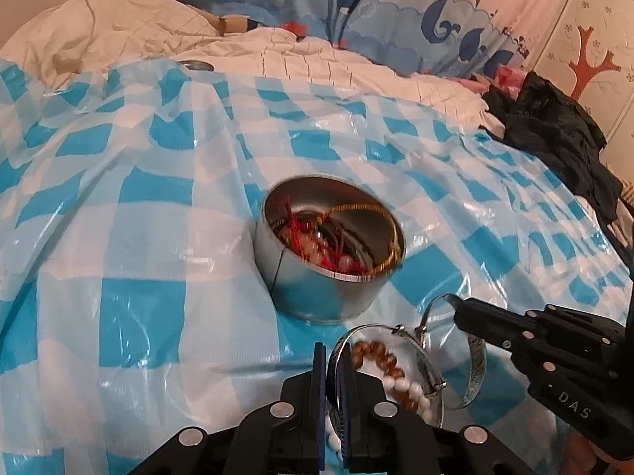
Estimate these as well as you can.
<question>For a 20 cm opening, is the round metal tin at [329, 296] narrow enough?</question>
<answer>yes</answer>
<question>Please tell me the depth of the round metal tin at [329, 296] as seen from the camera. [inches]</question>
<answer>6.7 in</answer>
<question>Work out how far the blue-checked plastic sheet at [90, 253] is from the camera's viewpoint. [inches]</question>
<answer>5.6 in</answer>
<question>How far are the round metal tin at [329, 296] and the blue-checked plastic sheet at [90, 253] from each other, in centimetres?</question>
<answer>15.7 cm</answer>
